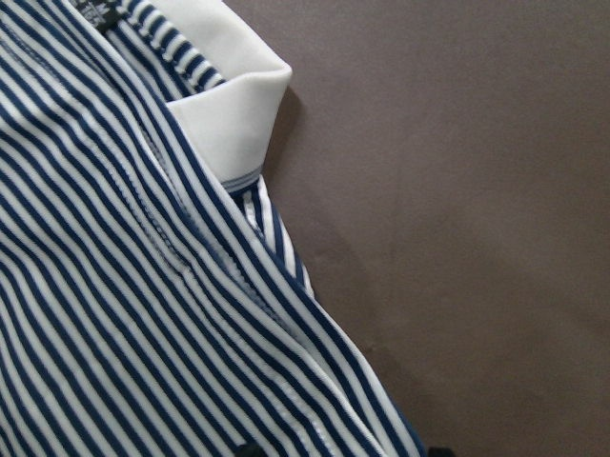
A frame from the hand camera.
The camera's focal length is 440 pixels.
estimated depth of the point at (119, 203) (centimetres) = 16
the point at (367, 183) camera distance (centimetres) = 16
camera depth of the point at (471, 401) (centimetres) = 15
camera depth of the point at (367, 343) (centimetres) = 15
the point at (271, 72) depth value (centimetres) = 15
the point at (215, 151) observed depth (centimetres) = 15
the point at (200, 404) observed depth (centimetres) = 15
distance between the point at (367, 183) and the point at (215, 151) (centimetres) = 5
